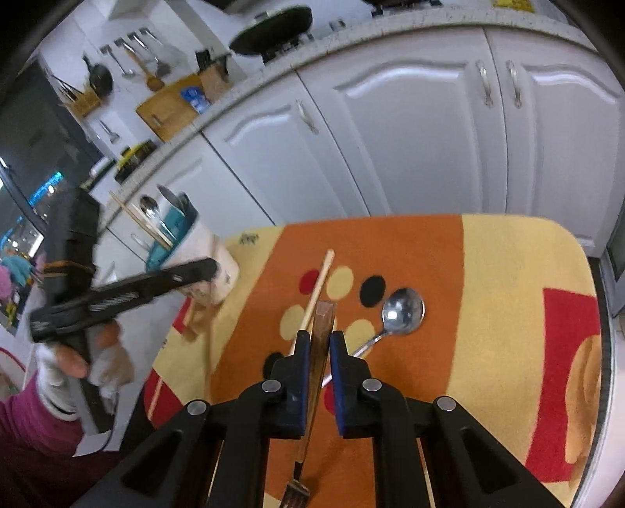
Question: How far away from the viewer does the fork at (318, 374) sit? (in mm) A rough figure will do.
Answer: around 117 millimetres

Question: Distance from the fork at (318, 374) to the point at (289, 265)? (in mm) A rough figure will do.
Answer: around 219 millimetres

Question: The point at (204, 459) is how far from the camera? (in mm) A rough figure will do.
Answer: around 52 millimetres

Question: Quick check: how far is the point at (274, 355) from the point at (420, 120)? (in mm) A rough figure will do.
Answer: around 557 millimetres

Question: depth of the point at (274, 355)
(in mm) A rough figure will do.
Answer: around 249 millimetres

Question: Camera-to-point at (289, 265) range? (in mm) A rough figure will do.
Answer: around 323 millimetres

Question: When you look at this photo, can you tell me which of the two, the point at (433, 326) or the point at (435, 389), is positioned farther away from the camera that took it?
Answer: the point at (433, 326)

